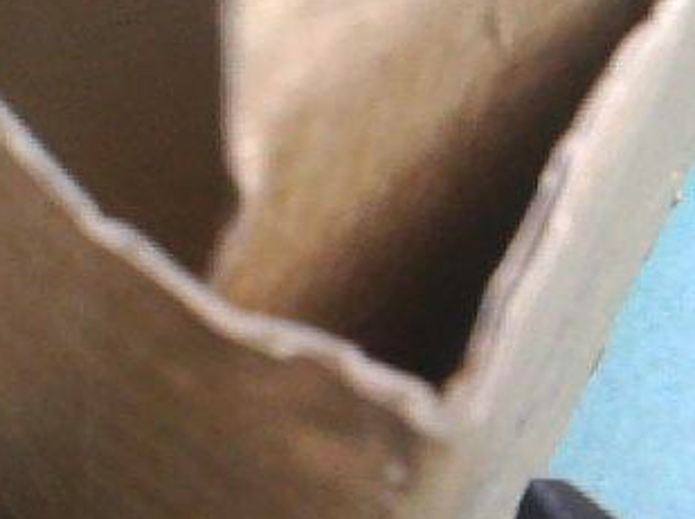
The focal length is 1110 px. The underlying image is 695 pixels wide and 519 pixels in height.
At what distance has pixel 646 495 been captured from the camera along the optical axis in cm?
27.1

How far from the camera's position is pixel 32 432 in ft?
0.330

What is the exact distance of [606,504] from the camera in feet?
0.881

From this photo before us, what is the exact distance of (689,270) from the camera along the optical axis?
31.2cm
